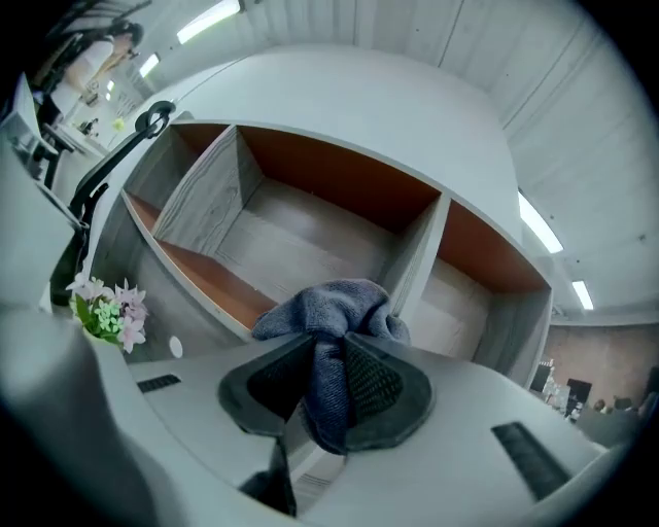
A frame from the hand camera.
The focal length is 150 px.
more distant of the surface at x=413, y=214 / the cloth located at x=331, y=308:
the surface at x=413, y=214
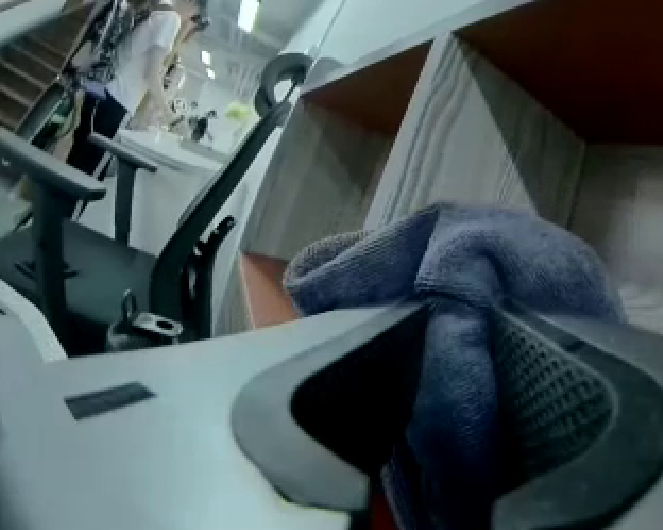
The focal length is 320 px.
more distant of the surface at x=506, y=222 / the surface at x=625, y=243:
the surface at x=625, y=243
